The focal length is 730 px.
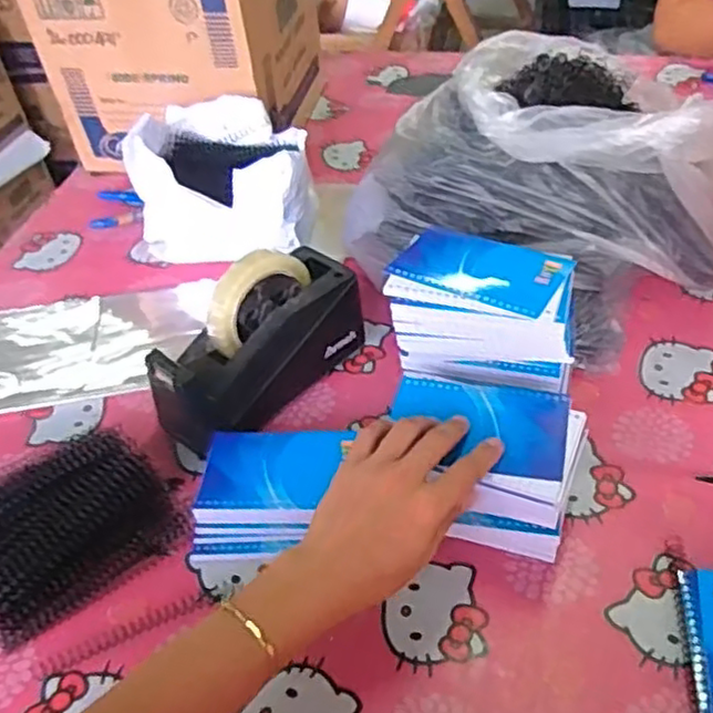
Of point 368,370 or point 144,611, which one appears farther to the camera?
point 368,370

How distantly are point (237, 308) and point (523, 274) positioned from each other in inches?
9.67

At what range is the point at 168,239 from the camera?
3.076ft

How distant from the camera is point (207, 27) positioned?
2.959 feet

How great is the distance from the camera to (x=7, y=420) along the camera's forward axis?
0.736 metres

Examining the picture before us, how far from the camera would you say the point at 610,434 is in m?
0.625

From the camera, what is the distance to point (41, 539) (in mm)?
569

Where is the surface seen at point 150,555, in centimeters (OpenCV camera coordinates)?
(-16.2, 15.8, 58.5)

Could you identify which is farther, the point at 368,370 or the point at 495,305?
the point at 368,370

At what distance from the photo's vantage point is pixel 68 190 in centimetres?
108.4

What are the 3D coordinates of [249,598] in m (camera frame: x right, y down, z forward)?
(-0.062, 0.143, 0.429)

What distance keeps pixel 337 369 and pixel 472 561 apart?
0.824 ft

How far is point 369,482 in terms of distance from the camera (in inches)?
18.47

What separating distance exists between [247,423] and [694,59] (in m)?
1.026

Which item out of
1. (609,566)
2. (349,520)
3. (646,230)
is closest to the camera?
(349,520)

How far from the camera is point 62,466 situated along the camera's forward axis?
0.608 meters

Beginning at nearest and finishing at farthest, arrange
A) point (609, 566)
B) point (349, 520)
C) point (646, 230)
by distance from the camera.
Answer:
1. point (349, 520)
2. point (609, 566)
3. point (646, 230)

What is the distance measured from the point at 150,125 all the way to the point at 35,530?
0.494m

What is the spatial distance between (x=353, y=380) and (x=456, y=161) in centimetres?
22.9

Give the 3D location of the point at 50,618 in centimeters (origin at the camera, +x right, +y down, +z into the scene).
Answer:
(-22.7, 19.6, 55.4)

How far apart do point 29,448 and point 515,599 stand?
1.477 feet

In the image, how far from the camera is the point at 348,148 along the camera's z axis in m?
1.076
